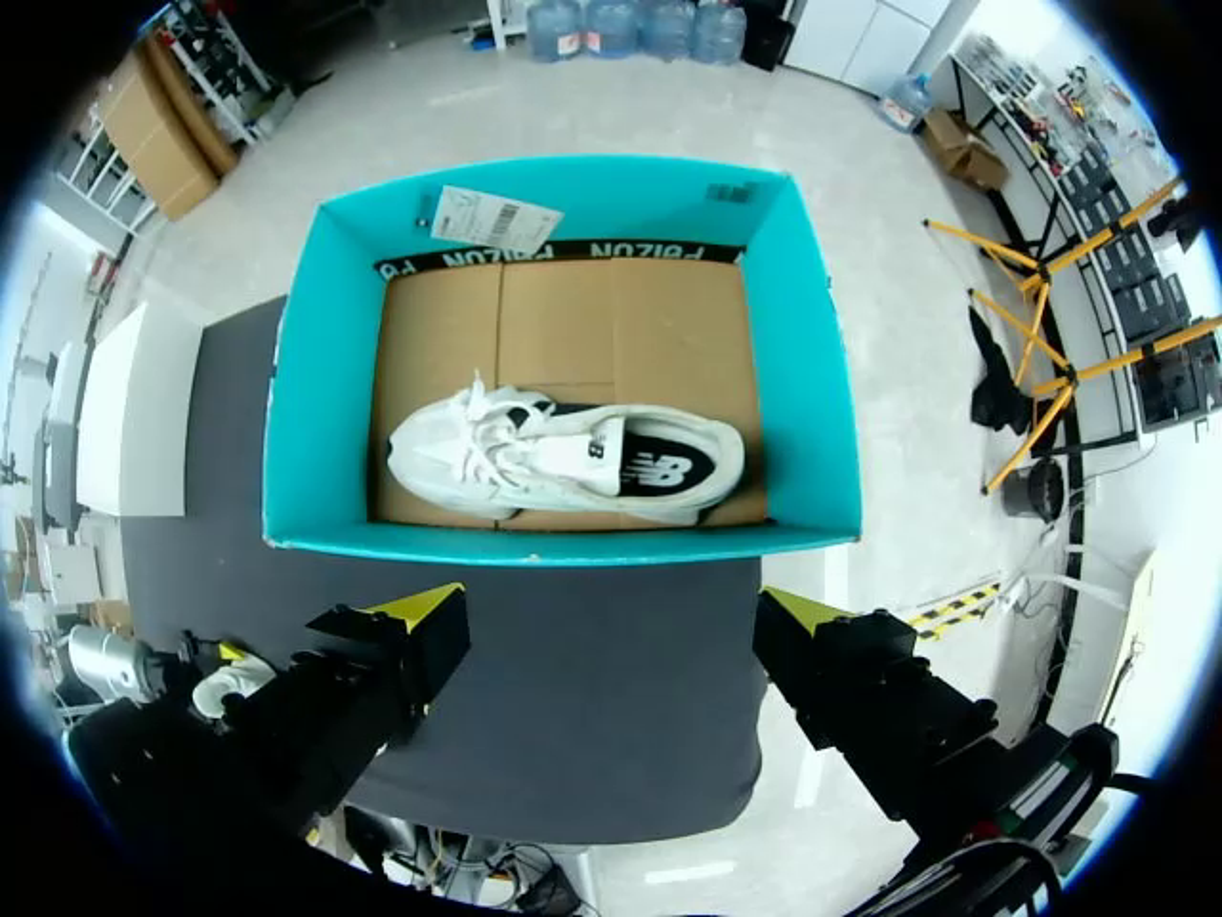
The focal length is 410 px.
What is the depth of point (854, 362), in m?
1.217
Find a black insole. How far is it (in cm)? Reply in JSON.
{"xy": [659, 467], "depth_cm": 32.1}
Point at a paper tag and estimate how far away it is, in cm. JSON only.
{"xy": [478, 218], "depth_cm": 30.5}
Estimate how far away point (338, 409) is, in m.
0.303
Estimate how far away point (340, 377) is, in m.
0.305
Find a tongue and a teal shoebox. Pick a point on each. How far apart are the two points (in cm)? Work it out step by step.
Tongue: at (587, 457), depth ~ 26.3 cm
Teal shoebox: at (621, 205), depth ~ 30.3 cm
Difference across the image ~ 21.6 cm
Depth difference = 30.3 - 26.3 = 4.0 cm
Distance = sqrt(difference across the image**2 + depth difference**2) = sqrt(21.6**2 + 4.0**2) = 22.0 cm
